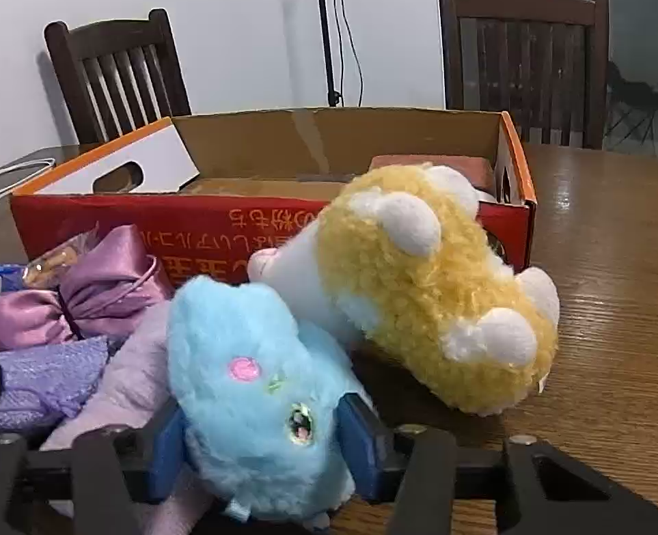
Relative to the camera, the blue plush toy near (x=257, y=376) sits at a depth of 13 cm.
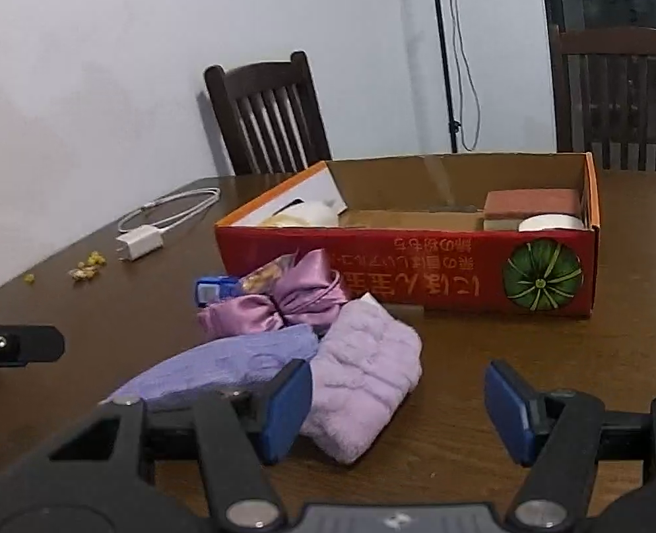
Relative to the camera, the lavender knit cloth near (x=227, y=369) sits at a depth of 28 cm.
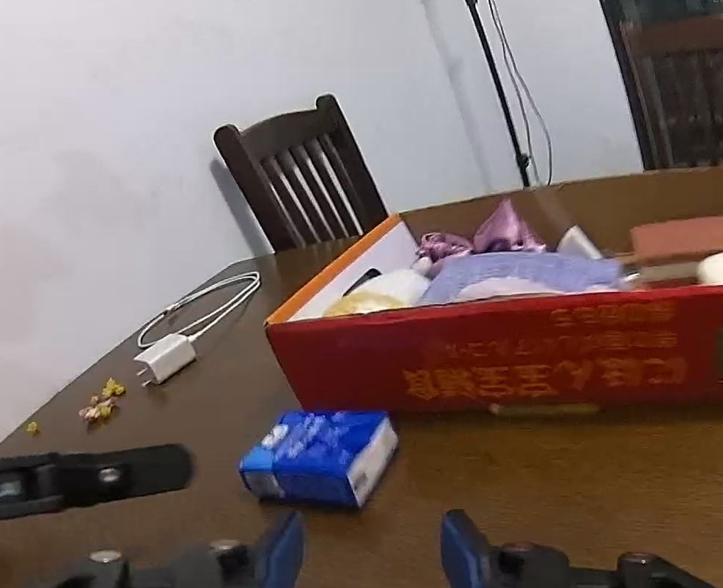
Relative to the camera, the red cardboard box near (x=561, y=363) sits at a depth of 26 cm.
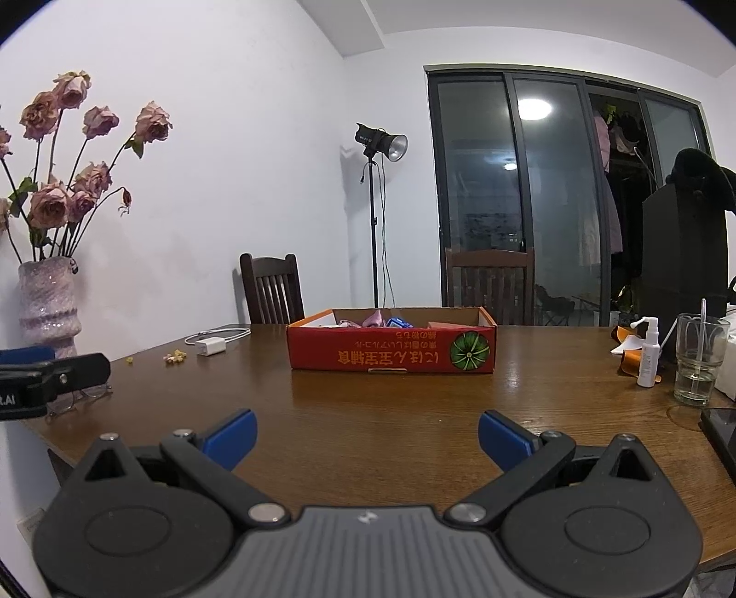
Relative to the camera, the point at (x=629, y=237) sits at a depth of 235 cm.
